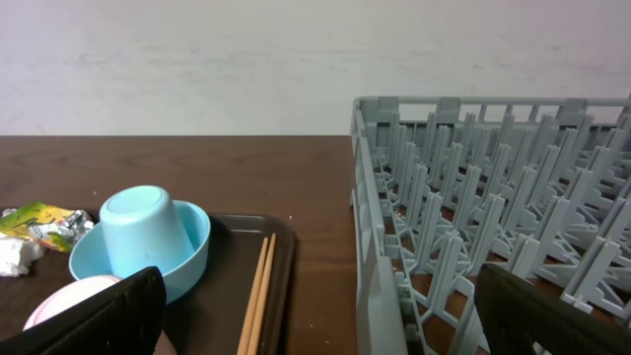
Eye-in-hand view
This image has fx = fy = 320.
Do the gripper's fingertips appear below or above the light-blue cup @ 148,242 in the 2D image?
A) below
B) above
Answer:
A
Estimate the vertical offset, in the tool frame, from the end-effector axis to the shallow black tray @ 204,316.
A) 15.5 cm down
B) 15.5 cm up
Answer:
A
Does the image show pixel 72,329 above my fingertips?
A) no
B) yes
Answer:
A
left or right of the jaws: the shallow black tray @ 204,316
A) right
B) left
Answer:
B
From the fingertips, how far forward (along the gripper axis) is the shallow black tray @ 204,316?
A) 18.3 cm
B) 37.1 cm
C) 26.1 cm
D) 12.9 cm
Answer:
D
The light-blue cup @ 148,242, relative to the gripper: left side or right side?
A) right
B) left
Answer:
B
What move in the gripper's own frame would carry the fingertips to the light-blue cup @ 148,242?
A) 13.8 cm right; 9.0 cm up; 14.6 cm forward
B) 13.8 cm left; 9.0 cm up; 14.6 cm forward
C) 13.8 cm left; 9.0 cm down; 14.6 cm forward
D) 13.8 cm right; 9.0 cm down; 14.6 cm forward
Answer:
C
